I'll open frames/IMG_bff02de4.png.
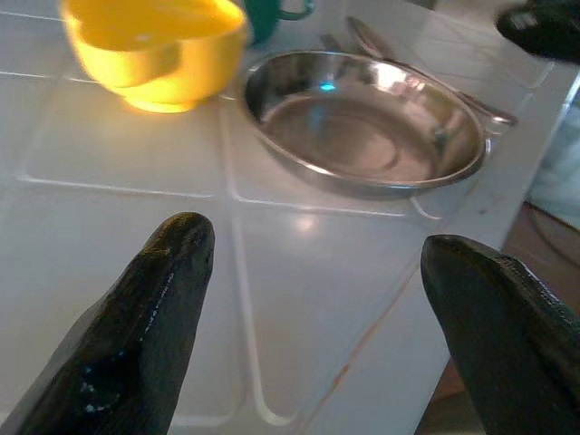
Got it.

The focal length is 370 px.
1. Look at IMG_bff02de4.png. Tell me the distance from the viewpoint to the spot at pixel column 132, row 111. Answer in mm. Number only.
234
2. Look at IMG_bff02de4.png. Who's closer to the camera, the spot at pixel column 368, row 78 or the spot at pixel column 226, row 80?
spot at pixel column 226, row 80
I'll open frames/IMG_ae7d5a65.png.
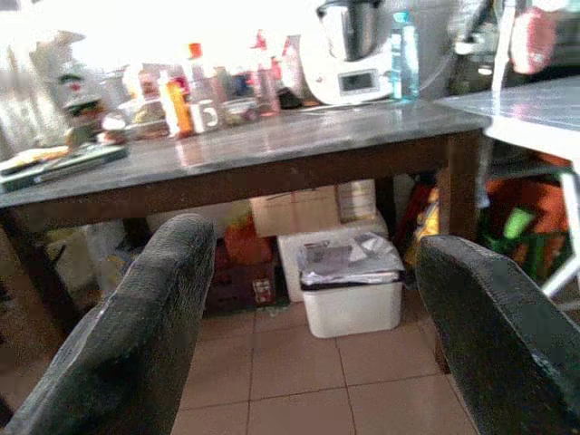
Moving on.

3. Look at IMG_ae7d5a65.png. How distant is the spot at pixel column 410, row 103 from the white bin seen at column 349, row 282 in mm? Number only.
547
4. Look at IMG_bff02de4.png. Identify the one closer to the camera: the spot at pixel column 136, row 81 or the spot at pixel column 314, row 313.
spot at pixel column 314, row 313
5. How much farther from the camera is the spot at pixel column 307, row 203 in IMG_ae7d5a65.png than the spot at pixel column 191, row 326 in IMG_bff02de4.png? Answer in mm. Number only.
1216
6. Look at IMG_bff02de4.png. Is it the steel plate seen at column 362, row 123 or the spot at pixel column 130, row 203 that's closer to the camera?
spot at pixel column 130, row 203
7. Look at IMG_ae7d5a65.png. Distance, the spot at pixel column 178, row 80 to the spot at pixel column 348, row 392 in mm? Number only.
1088
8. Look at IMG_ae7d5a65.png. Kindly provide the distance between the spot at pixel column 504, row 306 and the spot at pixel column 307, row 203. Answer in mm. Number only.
1232
